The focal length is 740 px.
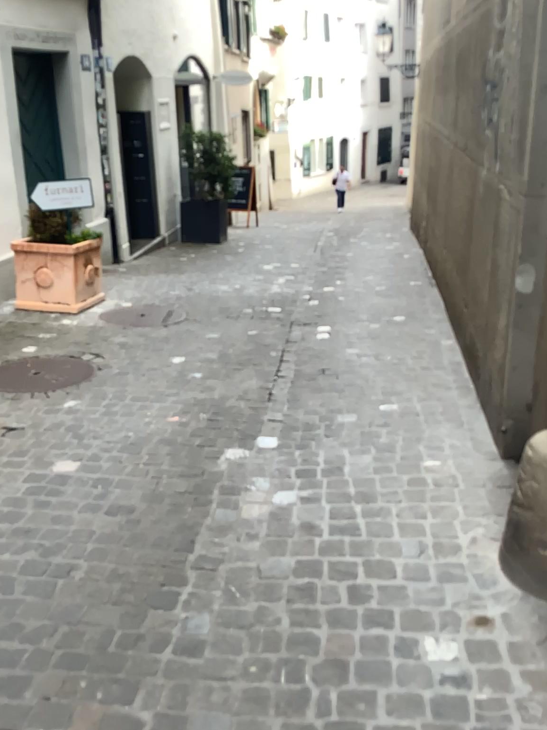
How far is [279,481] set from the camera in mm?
3171

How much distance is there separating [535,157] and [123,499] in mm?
2164

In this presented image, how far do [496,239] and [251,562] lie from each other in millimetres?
1927

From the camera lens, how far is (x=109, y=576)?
2504 mm

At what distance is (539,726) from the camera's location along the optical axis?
1866 mm

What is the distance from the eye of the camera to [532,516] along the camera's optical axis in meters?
2.38

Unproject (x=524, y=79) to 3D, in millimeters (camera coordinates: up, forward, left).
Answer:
(1215, 3119, -1072)

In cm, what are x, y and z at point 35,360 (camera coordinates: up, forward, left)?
(3, 472, 152)

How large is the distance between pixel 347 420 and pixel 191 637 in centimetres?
173

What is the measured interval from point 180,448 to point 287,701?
64.9 inches

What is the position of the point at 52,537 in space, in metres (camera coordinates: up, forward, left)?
(-0.63, 2.72, 0.80)

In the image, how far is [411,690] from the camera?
1.99m

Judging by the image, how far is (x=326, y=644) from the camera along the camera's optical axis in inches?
85.8

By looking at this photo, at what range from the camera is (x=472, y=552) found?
2.59m

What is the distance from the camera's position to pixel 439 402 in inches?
154

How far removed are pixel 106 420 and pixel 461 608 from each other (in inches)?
82.9

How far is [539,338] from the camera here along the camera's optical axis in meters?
3.00

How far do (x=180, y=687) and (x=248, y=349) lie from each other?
3036mm
